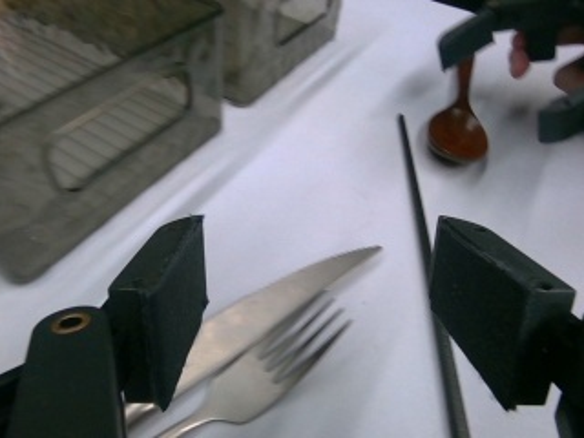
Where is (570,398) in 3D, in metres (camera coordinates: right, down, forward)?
(0.047, 0.030, 0.067)

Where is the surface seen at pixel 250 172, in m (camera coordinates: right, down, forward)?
(-0.025, -0.028, 0.237)

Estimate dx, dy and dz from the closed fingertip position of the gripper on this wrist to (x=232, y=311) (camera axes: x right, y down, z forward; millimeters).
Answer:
(-34, 33, 60)

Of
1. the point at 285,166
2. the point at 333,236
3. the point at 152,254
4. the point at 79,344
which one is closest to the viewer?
the point at 79,344

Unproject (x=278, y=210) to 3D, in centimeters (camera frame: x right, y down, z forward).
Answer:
(-0.8, -0.5, 22.1)

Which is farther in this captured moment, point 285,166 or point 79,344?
point 285,166

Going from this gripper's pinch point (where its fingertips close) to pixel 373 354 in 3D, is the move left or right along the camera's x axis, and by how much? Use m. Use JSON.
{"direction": "right", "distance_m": 0.028}

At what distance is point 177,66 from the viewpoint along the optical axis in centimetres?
19.2

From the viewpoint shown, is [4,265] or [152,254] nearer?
[152,254]

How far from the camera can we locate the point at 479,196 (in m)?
0.246

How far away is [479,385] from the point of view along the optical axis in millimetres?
170

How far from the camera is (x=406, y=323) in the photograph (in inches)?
7.30

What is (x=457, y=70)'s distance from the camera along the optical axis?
1.063ft

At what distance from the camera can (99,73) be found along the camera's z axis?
15.5cm

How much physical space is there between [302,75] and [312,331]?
0.212 meters

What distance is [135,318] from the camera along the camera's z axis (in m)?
0.068

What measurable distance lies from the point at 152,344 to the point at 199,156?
0.185 metres

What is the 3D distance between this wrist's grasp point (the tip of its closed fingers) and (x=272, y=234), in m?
0.097

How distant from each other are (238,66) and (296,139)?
60 millimetres

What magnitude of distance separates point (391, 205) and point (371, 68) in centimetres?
15.2

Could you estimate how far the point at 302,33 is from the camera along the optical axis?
0.297m

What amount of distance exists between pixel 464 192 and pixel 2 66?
329 mm

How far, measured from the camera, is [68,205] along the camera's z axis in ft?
0.567

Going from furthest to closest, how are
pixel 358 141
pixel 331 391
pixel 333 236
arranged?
pixel 358 141 → pixel 333 236 → pixel 331 391

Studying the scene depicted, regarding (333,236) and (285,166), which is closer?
(333,236)

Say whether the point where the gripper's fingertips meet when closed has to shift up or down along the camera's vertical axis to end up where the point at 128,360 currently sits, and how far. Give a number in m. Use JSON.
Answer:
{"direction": "down", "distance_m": 0.018}

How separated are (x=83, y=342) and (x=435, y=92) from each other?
1.041ft
